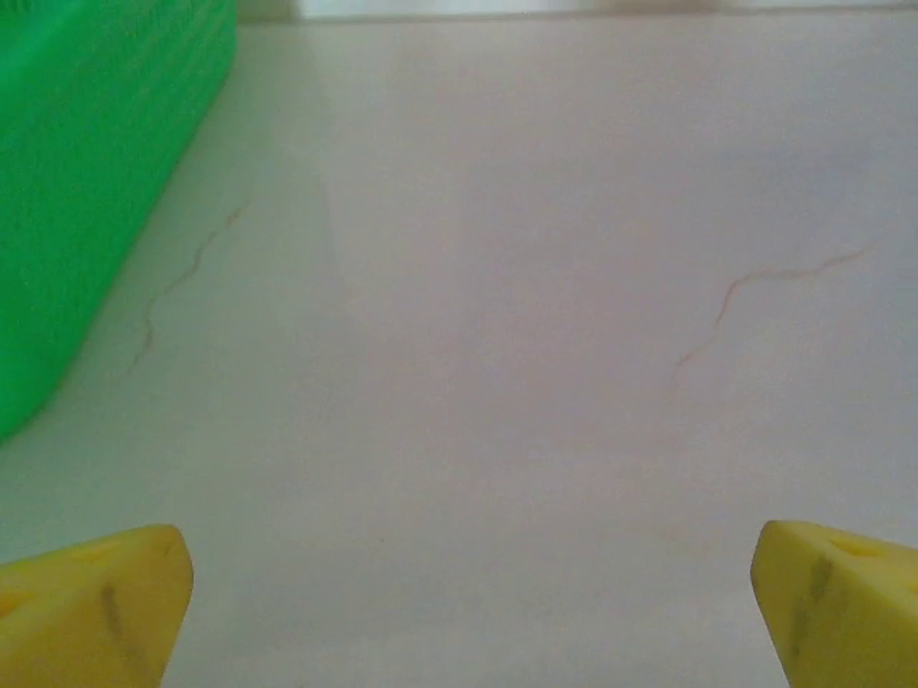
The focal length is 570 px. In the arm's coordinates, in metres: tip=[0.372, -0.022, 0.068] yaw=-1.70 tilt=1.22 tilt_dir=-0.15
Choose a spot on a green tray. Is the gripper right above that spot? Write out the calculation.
Green tray: pixel (109, 82)
Going straight down, the gripper lands at: (460, 649)
Offset right in the picture ~ -0.113 m
Offset up in the picture ~ 0.144 m
Picture right, in the arm's axes = (cos(yaw), sin(yaw)) = (cos(-1.70), sin(-1.70)) = (-0.129, -0.992)
Picture up, in the arm's axes = (-sin(yaw), cos(yaw)) = (0.992, -0.129)
Move = offset right * picture right + offset up * picture up = -0.113 * (-0.129, -0.992) + 0.144 * (0.992, -0.129) = (0.157, 0.094) m
Target = tip + move = (0.372, -0.022) + (0.157, 0.094) = (0.529, 0.072) m
Distance to move = sqrt(0.157**2 + 0.094**2) = 0.183 m
Lined up (within 0.02 m)? 0.183 >= 0.02, so no
